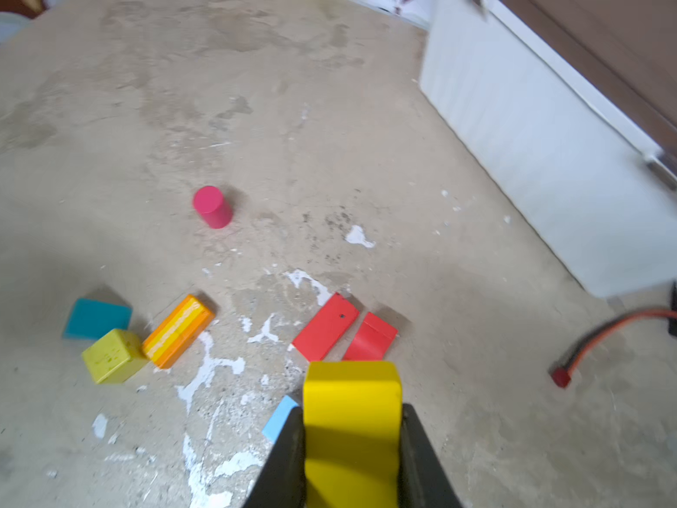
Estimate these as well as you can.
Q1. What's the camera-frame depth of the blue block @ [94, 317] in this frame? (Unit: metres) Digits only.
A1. 0.256

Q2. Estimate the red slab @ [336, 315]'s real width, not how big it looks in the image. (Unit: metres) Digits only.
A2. 0.029

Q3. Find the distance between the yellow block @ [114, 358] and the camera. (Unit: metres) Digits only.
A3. 0.235

